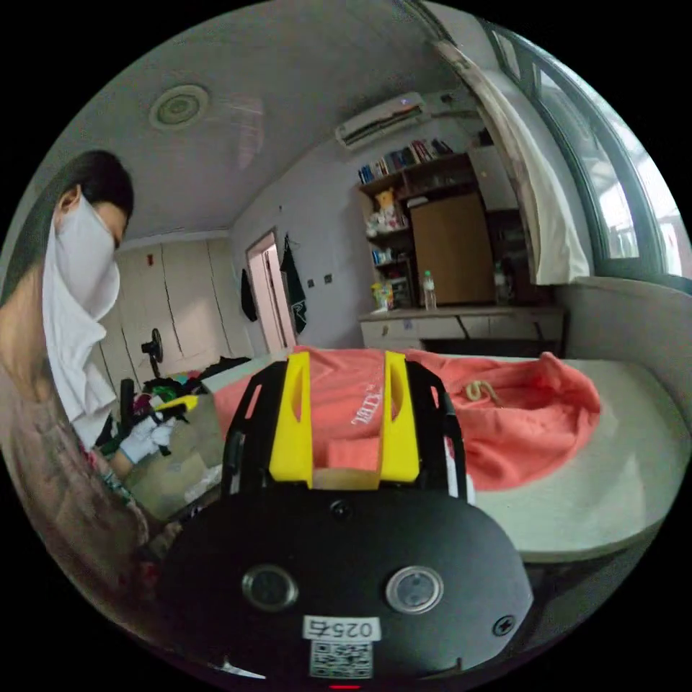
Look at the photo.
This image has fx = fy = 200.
How far is the spot at pixel x=251, y=255 to the spot at pixel x=307, y=337? Answer in m. No need to be exact.
=> 1.8
What is the distance between the camera and the spot at pixel x=477, y=235? Answer in m. No need to be exact.
=> 1.0
I need to know: is the spot at pixel x=255, y=183 nearer the camera than the spot at pixel x=236, y=265 is? (yes/no)
=> yes
How far away does the spot at pixel x=274, y=225 sit from the point where this was shot? Answer in m. No need to be exact.
=> 2.5
